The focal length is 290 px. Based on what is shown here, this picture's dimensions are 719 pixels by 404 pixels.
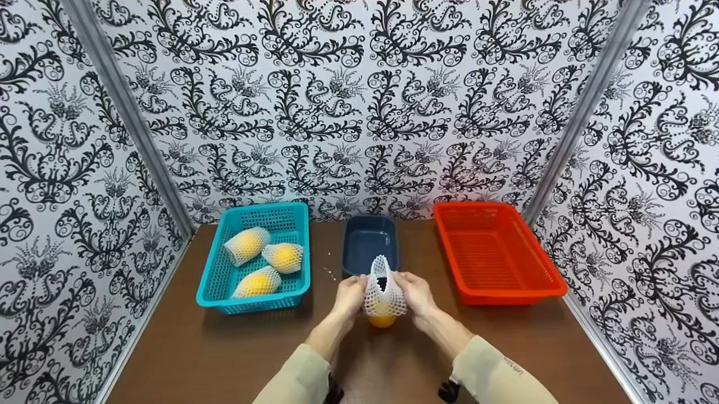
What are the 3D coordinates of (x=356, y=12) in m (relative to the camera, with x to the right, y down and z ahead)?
(-0.003, -0.391, 0.612)

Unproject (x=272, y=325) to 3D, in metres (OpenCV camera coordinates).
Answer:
(-0.220, 0.327, 0.761)

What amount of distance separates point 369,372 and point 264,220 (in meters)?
0.55

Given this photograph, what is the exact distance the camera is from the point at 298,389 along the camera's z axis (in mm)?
468

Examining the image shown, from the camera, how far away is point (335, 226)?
1.00 metres

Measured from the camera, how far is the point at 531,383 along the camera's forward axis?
47.6 centimetres

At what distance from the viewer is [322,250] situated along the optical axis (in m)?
0.94

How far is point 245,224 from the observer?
0.95 m

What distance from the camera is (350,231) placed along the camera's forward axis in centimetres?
94.7

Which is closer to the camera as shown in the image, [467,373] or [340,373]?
[467,373]

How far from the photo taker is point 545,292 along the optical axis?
70.4cm

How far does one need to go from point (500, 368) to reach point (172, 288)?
0.82 meters

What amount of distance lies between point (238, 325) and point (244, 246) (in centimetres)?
22.0

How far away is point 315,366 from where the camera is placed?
491mm

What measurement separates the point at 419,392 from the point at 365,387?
115mm

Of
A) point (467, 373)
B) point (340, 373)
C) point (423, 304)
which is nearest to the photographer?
point (467, 373)

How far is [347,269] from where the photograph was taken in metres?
0.84

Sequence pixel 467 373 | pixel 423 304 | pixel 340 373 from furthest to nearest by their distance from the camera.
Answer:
pixel 340 373
pixel 423 304
pixel 467 373

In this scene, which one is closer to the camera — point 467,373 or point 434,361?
point 467,373

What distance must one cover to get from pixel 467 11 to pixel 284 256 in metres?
0.73

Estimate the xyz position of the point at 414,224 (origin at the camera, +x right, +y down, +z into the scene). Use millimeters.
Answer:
(188, 84, 974)

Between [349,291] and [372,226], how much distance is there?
365 mm
